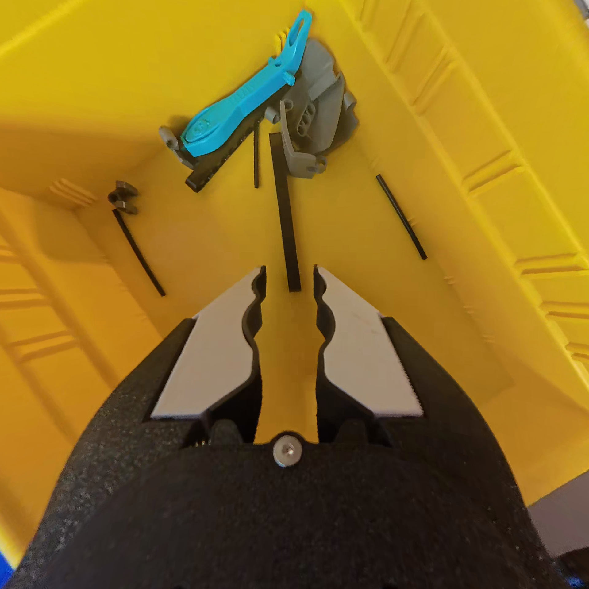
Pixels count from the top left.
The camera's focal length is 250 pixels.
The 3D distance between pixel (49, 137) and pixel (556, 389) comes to 11.8 inches.
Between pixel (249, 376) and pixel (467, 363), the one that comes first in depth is pixel (249, 376).
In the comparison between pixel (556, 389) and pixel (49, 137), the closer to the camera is pixel (49, 137).
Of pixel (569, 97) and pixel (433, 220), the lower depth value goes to pixel (569, 97).
